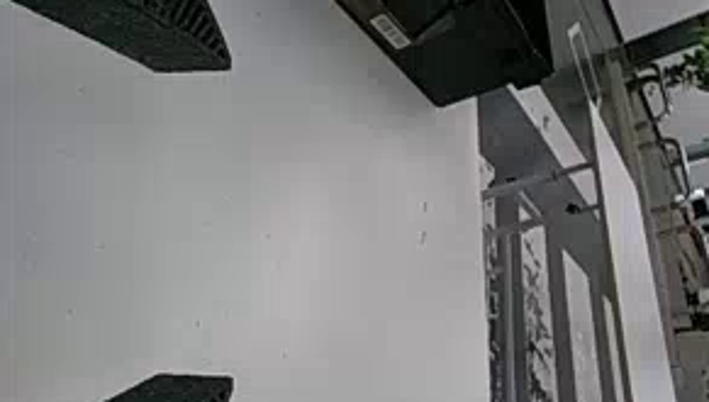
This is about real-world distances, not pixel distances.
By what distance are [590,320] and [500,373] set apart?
174.3 centimetres

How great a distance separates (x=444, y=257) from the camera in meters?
0.575

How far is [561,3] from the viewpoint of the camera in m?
5.951

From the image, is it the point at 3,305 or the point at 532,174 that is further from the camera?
the point at 532,174

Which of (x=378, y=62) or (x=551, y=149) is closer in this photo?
(x=378, y=62)

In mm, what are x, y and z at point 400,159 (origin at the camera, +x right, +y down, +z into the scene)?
(50, -43, 557)

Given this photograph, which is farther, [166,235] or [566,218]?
[566,218]

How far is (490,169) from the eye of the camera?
2872 millimetres

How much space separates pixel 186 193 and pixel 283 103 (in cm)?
13.0

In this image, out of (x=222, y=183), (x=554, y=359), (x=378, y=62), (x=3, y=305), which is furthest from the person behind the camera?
(x=554, y=359)

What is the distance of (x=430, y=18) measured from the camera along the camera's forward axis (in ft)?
1.711

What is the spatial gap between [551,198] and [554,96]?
4.357 ft

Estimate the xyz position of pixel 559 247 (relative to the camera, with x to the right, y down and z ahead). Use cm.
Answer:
(138.1, 31.2, 341.7)

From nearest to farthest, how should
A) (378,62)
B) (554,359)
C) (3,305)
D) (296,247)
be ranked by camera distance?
(3,305)
(296,247)
(378,62)
(554,359)

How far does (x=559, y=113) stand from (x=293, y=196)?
453.4 centimetres

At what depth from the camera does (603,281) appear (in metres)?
4.143

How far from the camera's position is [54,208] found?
10.97 inches

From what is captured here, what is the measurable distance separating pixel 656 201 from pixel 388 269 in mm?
7706

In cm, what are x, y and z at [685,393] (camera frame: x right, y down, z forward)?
(392.8, 229.2, 572.7)

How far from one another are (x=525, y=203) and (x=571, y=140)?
9.789 feet

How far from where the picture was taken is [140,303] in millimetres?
298

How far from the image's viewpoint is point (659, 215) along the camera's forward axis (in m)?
6.796

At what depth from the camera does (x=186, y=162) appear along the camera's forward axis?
347 millimetres
